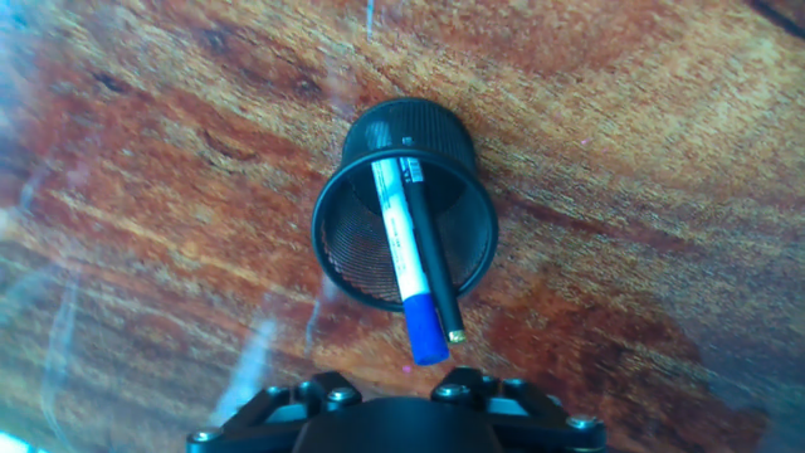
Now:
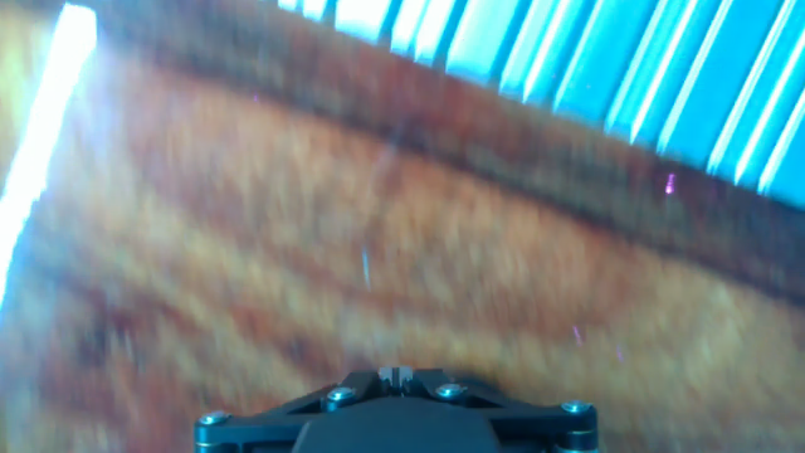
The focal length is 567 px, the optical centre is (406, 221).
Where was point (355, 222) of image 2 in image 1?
out of view
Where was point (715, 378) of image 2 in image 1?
[723, 150]
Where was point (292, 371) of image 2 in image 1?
[215, 76]
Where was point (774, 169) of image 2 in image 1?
out of view
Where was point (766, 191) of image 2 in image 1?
out of view
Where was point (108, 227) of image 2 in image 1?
out of view
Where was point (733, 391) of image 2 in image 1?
[740, 170]
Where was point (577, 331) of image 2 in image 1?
[574, 71]
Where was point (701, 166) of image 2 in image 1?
out of view
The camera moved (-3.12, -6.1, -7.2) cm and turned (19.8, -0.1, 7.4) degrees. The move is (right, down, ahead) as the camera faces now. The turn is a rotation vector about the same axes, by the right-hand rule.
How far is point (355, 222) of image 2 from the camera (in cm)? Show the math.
Match in image 1: out of view, so can't triangulate
Depth by eye ≈ 40.1 cm
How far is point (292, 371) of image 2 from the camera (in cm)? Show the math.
Match in image 1: (215, 76)
Lens distortion: small
Corrected for the turn = (215, 76) rotated by (-19.8, 0.1, -7.4) degrees = (216, 300)
Disparity in x = 216 - 292 = -76 px
Pixels from centre = 216 - 406 = -190 px
Depth = (focal length × move right - pixels from centre × move ahead) / disparity = (567 × (-3.12) - (-190) × (-7.2)) / (-76) = (-1769.04 - 1368) / (-76) = -3137.04 / (-76) = 41.3 cm
